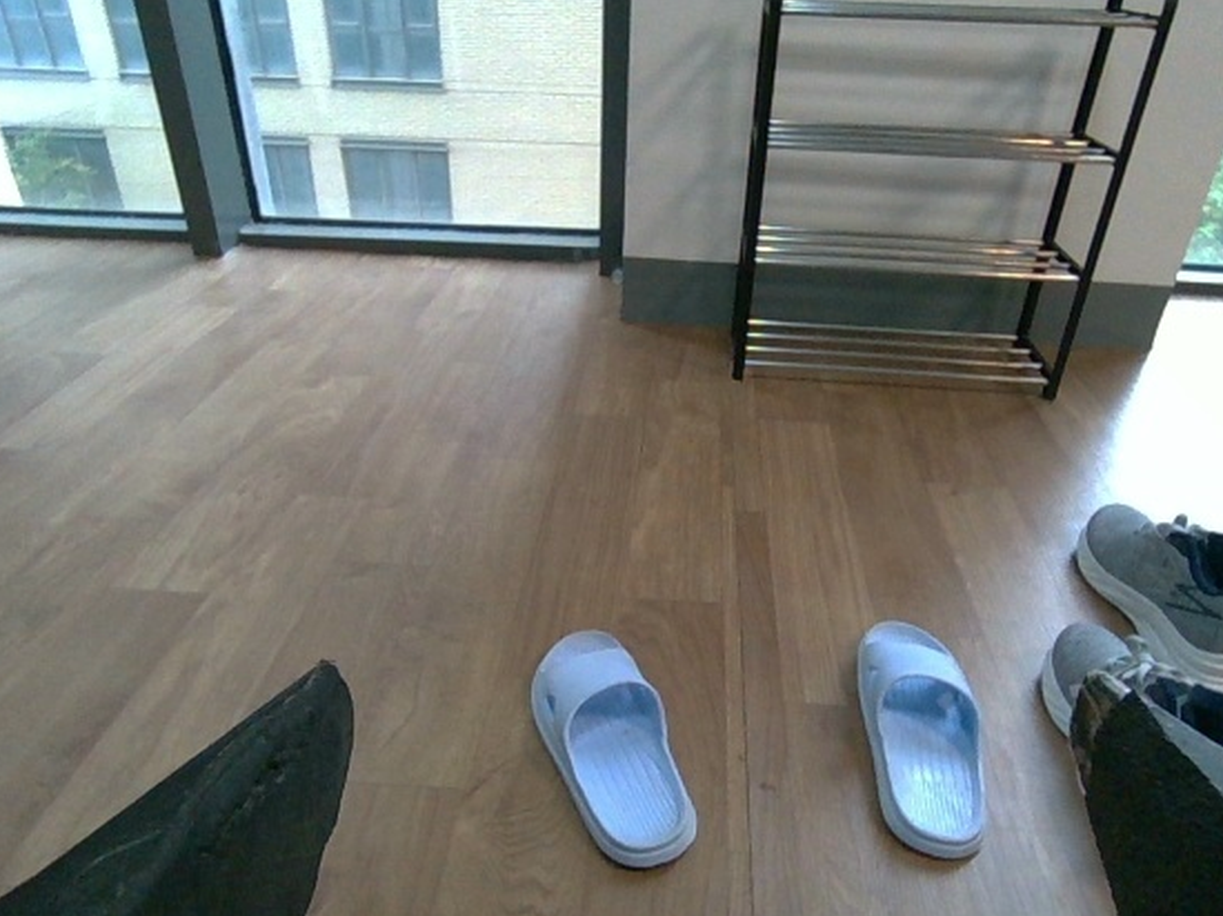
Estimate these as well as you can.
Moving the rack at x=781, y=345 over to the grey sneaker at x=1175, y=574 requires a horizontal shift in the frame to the right.
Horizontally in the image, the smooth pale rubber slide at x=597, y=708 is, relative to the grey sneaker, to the left.
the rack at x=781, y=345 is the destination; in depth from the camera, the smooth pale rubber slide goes farther
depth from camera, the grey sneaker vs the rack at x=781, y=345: closer
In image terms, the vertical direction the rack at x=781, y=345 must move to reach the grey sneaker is down.
